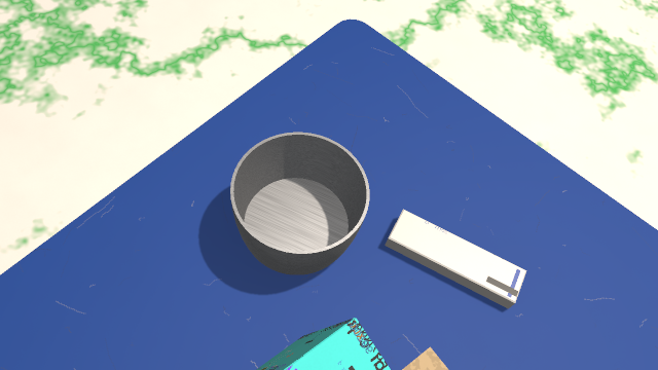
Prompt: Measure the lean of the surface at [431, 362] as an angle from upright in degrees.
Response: 90 degrees.

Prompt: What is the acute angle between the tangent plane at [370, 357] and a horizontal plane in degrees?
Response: 14 degrees.

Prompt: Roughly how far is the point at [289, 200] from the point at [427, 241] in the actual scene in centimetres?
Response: 9.2 centimetres.

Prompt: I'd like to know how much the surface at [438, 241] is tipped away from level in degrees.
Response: 0 degrees.

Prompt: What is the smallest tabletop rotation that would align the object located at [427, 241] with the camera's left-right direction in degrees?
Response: 28 degrees.

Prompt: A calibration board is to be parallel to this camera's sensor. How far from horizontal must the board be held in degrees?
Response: 31 degrees.

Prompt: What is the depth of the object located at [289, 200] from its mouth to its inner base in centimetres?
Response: 4.4 centimetres.

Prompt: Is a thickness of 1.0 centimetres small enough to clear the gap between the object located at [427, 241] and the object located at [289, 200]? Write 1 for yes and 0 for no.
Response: 1

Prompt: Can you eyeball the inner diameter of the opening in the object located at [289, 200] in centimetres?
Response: 7.6 centimetres.

